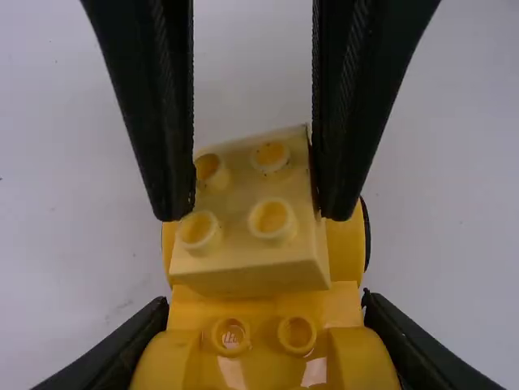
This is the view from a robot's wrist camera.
**Question:** Ignore everything else; how wide is the pale yellow block? Measure in centimeters.
**Answer:** 3.1 centimeters

**Question:** Camera distance of the pale yellow block? Measure in centimeters.
**Answer:** 6.8 centimeters

